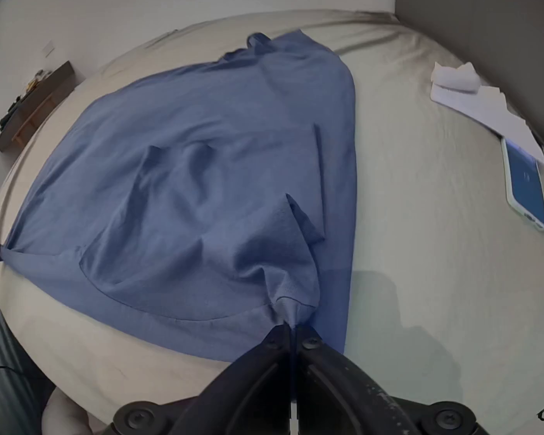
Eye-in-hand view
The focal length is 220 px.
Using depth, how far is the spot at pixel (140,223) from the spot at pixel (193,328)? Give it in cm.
It's about 11 centimetres.
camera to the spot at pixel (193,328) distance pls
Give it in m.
Approximately 0.14 metres.
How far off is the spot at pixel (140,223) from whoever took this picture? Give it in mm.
Looks like 186 millimetres.
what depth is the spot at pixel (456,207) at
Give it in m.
I'd say 0.15 metres.
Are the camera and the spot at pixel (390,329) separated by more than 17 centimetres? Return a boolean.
False
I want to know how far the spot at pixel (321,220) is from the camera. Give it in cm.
Roughly 16 centimetres from the viewpoint.
